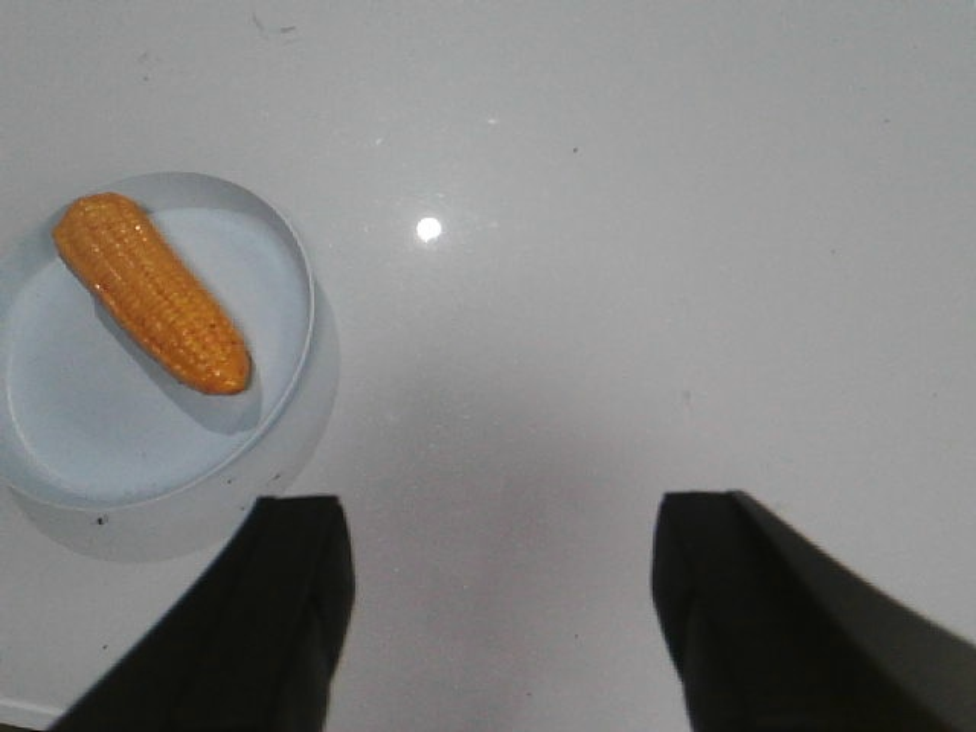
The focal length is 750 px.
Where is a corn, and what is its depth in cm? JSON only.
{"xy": [107, 240], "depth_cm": 37.0}
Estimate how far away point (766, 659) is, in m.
0.080
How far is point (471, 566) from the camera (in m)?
0.341
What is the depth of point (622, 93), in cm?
42.5
